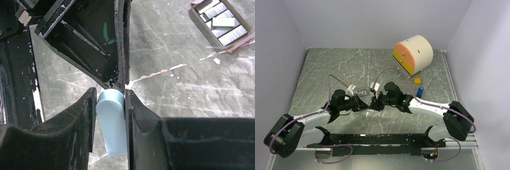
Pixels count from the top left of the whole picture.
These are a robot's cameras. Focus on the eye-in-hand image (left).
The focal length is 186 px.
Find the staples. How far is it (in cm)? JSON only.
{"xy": [234, 32], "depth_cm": 23.7}
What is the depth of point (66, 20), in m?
0.14
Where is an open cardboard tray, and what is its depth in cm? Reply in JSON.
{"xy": [193, 7], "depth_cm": 25.3}
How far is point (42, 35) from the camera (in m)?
0.14
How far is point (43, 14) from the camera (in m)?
0.14
